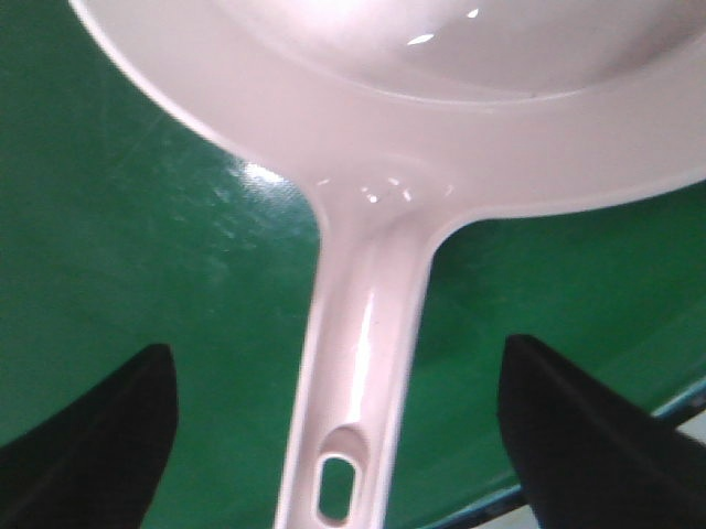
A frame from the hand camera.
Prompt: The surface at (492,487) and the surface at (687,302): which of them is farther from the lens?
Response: Farther: the surface at (492,487)

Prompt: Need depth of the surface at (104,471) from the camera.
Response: Depth: 3.3 in.

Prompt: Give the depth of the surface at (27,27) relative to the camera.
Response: Depth: 8.5 in.

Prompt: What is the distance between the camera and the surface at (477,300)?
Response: 8.7 in or so.

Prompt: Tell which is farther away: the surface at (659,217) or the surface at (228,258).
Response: The surface at (228,258) is further.

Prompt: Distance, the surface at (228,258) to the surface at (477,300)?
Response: Best guess: 4.2 in.

